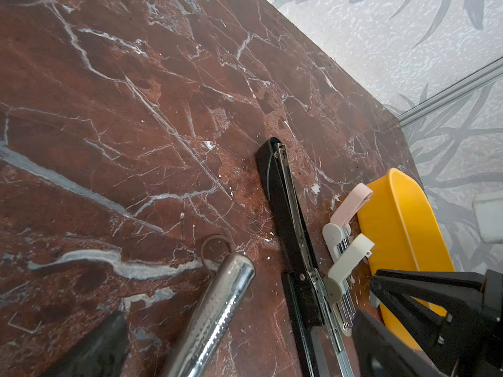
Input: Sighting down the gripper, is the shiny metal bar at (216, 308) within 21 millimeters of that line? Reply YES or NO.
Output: NO
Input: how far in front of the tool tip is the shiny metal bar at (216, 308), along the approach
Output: The along-axis distance from the fingertips to the shiny metal bar at (216, 308) works out to 4.2 centimeters.
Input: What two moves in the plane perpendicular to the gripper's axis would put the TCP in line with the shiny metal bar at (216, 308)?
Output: Aligning the claw with the shiny metal bar at (216, 308) in the gripper's own frame takes 1.4 centimeters to the left and 4.3 centimeters down.
